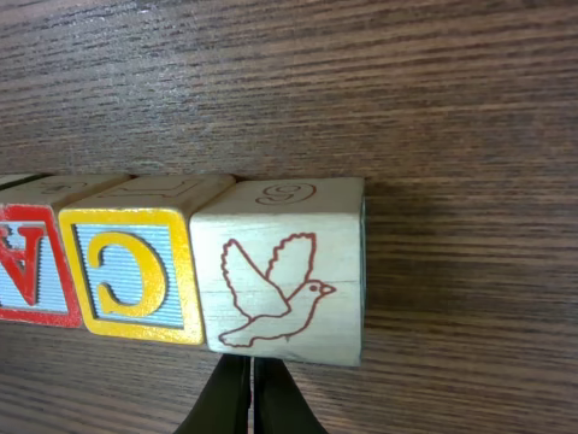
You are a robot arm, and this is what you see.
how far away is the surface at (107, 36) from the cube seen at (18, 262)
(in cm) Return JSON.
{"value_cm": 5.7}
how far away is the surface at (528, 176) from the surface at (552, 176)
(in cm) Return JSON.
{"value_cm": 0.4}
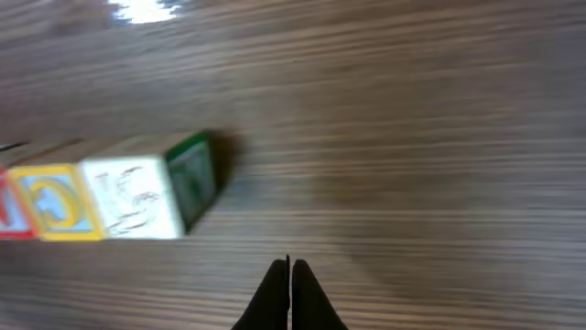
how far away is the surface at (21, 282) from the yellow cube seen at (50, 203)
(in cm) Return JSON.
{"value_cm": 11.9}
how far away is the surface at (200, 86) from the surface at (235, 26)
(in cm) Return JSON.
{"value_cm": 2.4}
